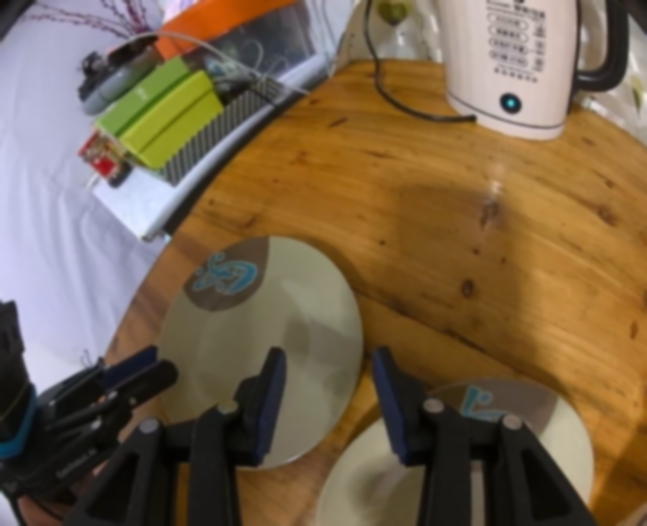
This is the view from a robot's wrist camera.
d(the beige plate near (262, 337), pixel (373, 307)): 0.071 m
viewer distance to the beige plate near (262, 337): 0.160 m
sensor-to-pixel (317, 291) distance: 0.156 m
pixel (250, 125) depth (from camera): 0.365 m
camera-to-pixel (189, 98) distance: 0.300 m
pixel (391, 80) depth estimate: 0.296 m
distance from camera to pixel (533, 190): 0.158 m
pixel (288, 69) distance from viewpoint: 0.420 m
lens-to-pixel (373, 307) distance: 0.156 m
